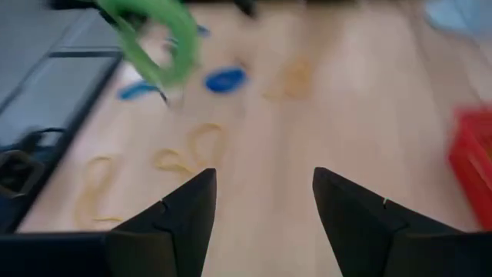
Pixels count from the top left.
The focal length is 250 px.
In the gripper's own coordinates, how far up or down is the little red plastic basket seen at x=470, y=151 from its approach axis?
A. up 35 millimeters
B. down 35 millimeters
B.
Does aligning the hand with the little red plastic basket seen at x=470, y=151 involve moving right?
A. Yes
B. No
A.
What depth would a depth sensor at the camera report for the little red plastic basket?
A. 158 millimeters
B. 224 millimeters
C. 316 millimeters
B.
